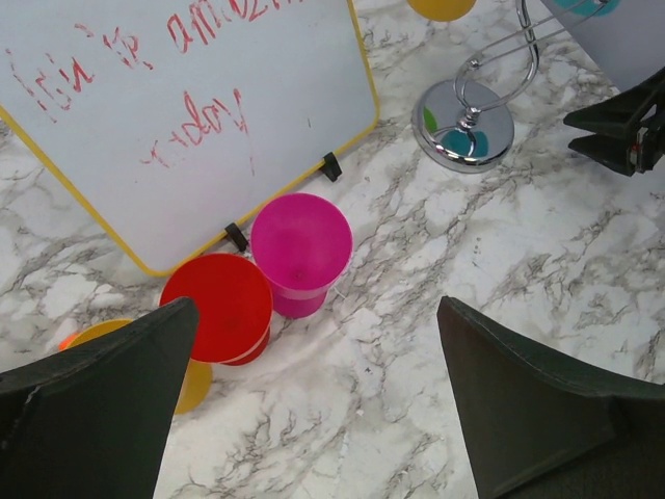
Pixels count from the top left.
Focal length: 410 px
I'd like the distance from the camera to the spot at (309, 461). Looks like 0.429 m.
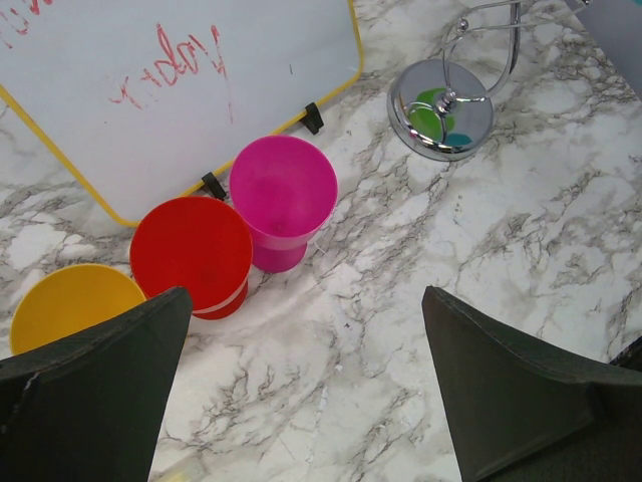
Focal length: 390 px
I'd like the distance from the camera to the spot at (368, 464). Looks like 0.413 m.
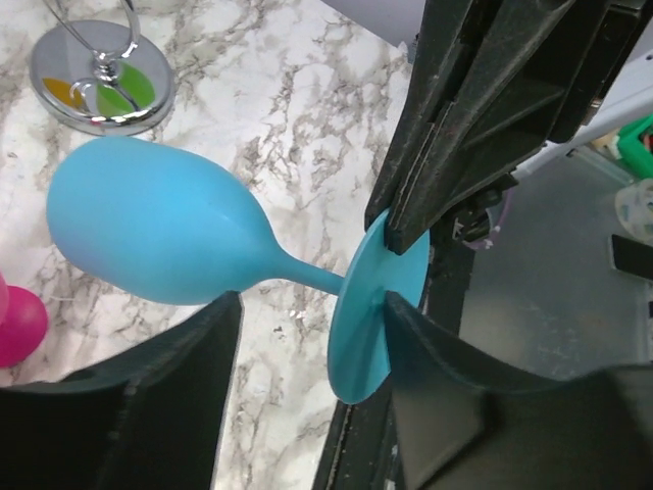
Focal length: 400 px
I'd like the distance from the camera to the spot at (335, 193). Looks like 0.539 m.
